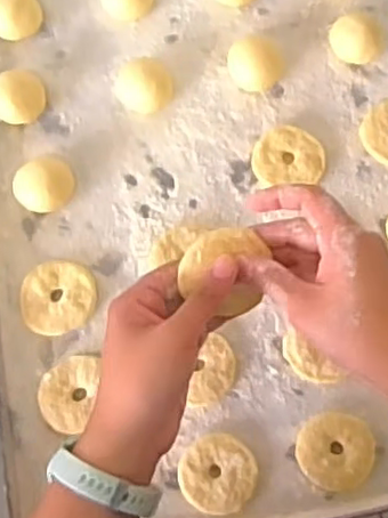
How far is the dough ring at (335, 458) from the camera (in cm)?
56.4
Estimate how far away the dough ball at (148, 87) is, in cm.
62.0
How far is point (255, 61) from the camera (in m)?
0.636
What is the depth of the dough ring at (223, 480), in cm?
56.0
